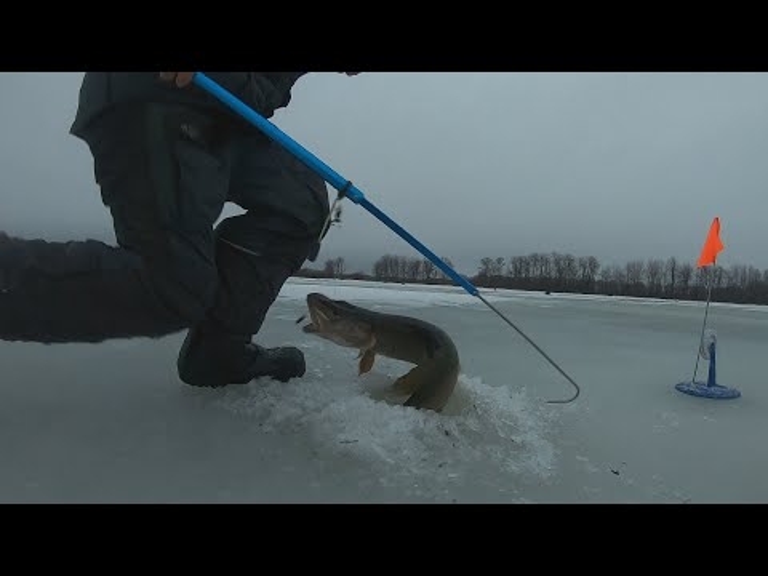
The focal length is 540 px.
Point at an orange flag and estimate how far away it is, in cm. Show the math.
Location: (711, 245)
Edges: (704, 264), (719, 218)
Span in the image = sqrt((719 - 704)^2 + (264 - 218)^2) = 48 px
Physical span ≈ 15.0 cm
Distance = focal length * physical span / span in the image = 540 * 15.0 / 48 = 168.8 cm
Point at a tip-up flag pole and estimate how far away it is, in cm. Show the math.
Location: (711, 341)
Edges: (706, 397), (716, 218)
Span in the image = sqrt((716 - 706)^2 + (397 - 218)^2) = 179 px
Physical span ≈ 49.5 cm
Distance = focal length * physical span / span in the image = 540 * 49.5 / 179 = 149.3 cm
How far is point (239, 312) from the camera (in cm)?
105.5
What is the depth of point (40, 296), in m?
0.890
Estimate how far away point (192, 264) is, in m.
0.916
